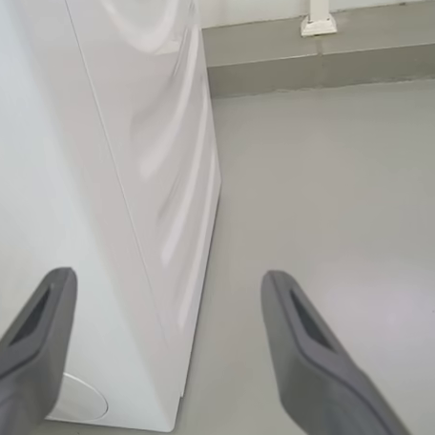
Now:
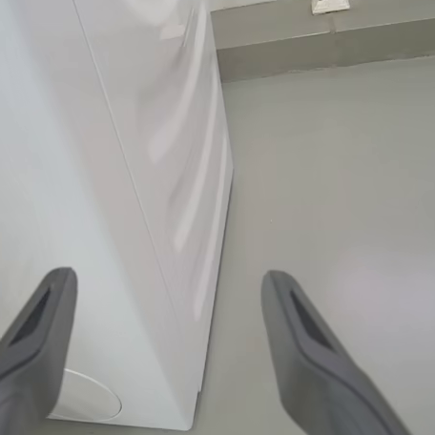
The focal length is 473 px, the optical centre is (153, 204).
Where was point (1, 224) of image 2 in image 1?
[2, 234]
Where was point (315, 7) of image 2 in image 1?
[304, 29]
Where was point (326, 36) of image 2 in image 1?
[313, 58]
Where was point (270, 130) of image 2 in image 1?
[258, 147]
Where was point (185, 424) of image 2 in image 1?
[168, 427]
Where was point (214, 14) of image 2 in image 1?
[206, 32]
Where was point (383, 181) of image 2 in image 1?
[363, 200]
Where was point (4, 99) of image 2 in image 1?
[12, 123]
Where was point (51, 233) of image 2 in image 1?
[48, 243]
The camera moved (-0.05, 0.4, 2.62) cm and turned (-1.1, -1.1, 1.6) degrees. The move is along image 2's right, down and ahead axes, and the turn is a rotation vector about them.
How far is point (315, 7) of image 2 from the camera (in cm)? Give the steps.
Same point in image 1: (304, 29)
Lens distortion: small
Corrected for the turn = (304, 29) rotated by (1.1, 1.1, -1.6) degrees = (310, 13)
Disparity in y = 13 - 7 = 6 px, too small to triangulate
Depth by eye ≈ 93.5 cm
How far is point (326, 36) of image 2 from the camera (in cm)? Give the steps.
Same point in image 1: (313, 58)
Lens distortion: small
Corrected for the turn = (313, 58) rotated by (1.1, 1.1, -1.6) degrees = (320, 42)
Disparity in x = 320 - 326 = -6 px, too small to triangulate
Depth by eye ≈ 87.7 cm
